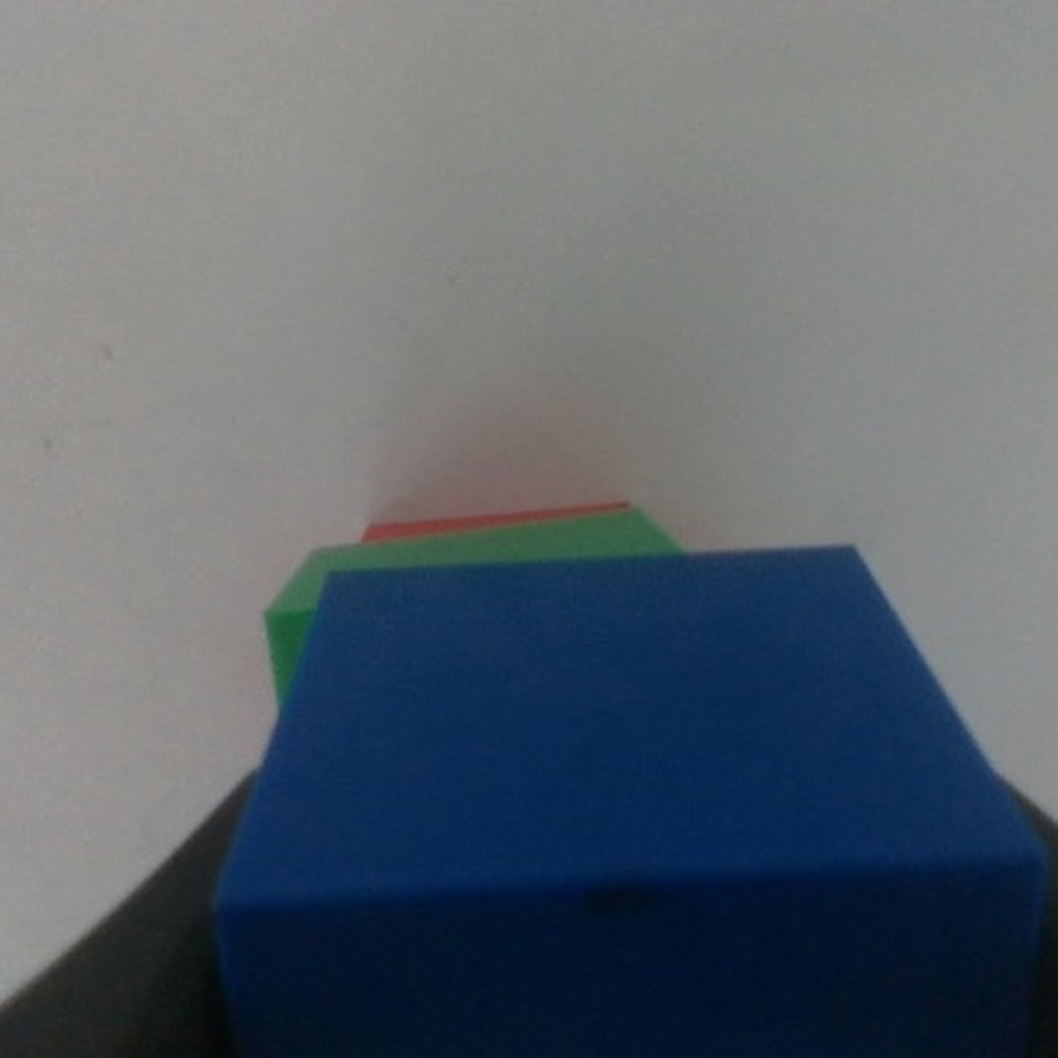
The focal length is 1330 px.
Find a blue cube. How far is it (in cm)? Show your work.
Location: (630, 794)
Edges: (251, 802), (1012, 802)
Apparent span = 1012 - 251 = 761 px
True span ≈ 5.8 cm
Depth = focal length * true span / apparent span = 1330 * 5.8 / 761 = 10.1 cm
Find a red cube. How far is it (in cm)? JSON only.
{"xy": [398, 530], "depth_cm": 24.5}
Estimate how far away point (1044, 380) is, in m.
0.26
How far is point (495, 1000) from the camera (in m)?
0.09
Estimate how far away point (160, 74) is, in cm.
23.0
